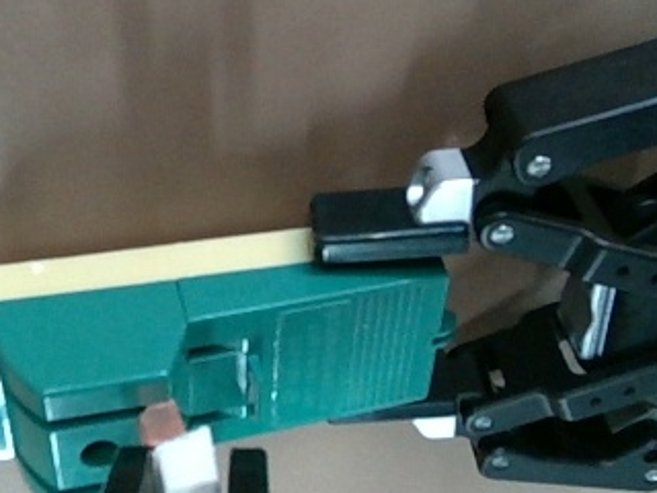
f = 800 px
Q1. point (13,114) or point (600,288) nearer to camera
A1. Point (13,114), it seems.

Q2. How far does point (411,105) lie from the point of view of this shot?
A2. I'd estimate 21.0 cm.

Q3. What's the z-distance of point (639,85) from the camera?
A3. I'd say 18.5 cm.

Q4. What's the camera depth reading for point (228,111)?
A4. Somewhere near 19.4 cm.

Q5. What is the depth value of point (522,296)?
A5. Approximately 26.1 cm.

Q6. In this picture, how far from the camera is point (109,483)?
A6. I'd estimate 14.2 cm.

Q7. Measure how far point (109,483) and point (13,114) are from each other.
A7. Just about 8.8 cm.

